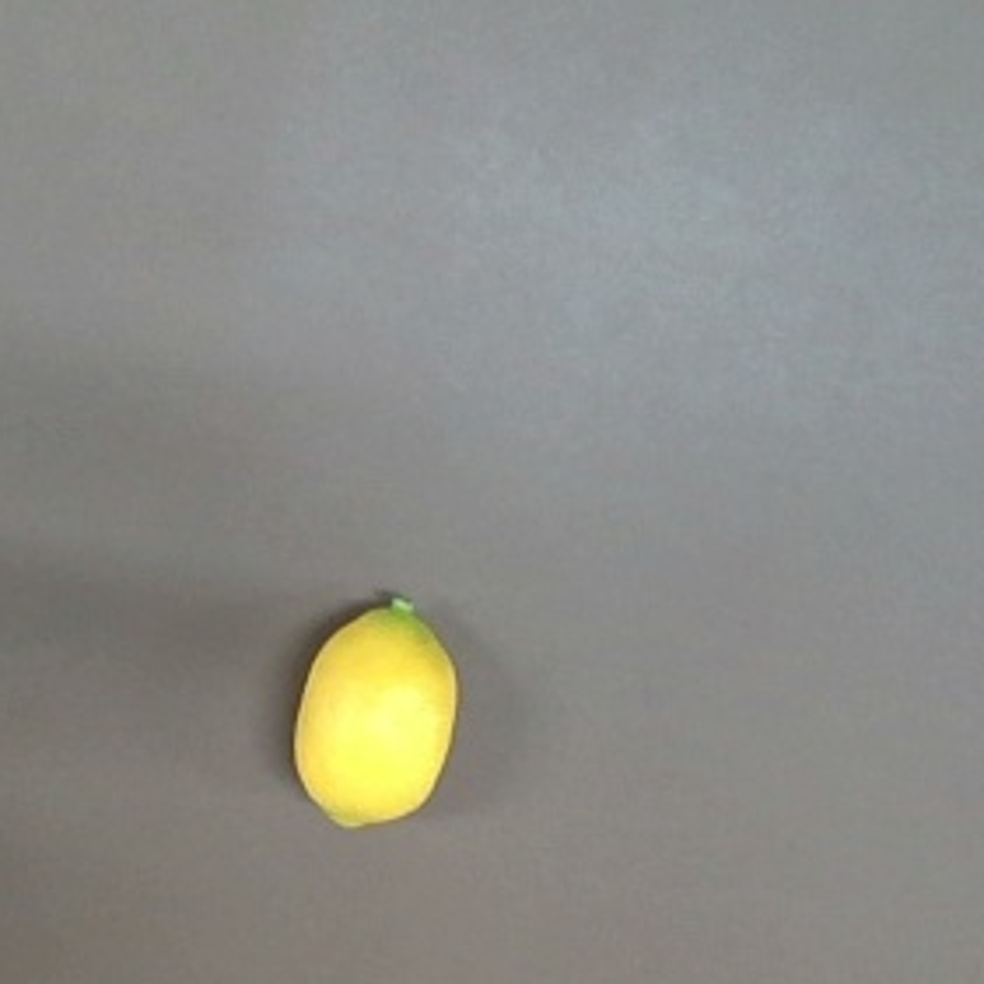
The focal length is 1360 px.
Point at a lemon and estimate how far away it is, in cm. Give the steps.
Location: (376, 705)
Edge pixels: (376, 611), (376, 821)
Size in the image = 821 - 611 = 210 px
Actual size ≈ 8.2 cm
Depth = focal length · actual size / size in the image = 1360 · 8.2 / 210 = 53.1 cm
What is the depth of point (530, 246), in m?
0.534
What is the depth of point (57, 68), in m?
0.516
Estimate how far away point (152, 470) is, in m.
0.549
